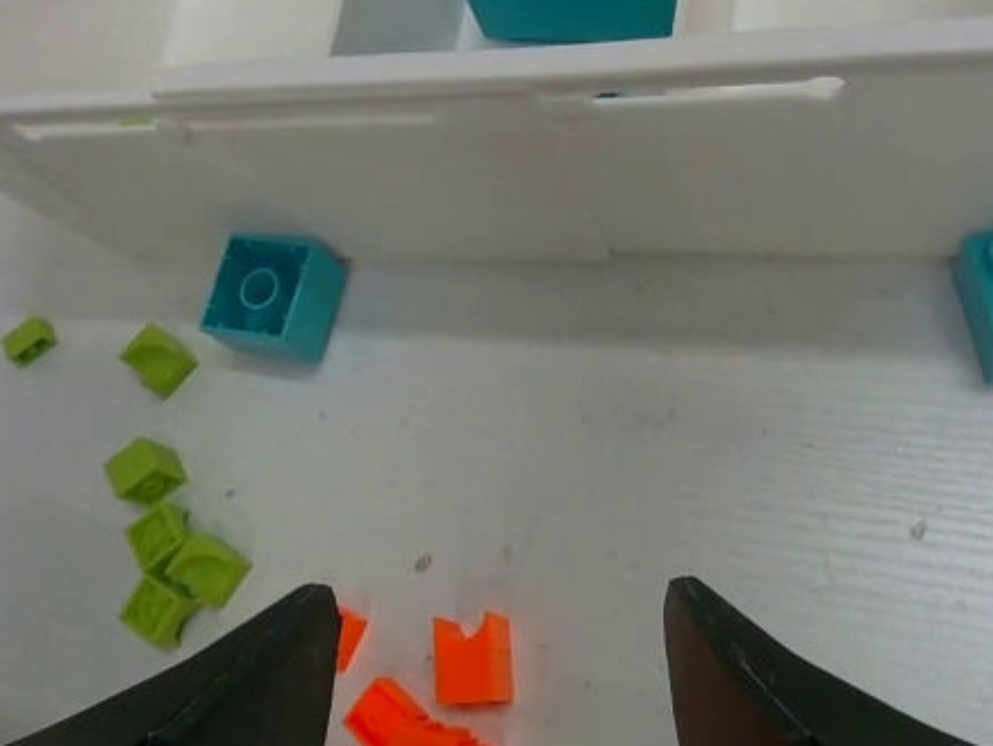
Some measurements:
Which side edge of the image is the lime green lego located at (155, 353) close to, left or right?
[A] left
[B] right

[A] left

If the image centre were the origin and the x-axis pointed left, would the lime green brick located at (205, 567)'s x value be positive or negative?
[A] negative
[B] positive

[B] positive

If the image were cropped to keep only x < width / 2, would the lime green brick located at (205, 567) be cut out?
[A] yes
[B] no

[B] no

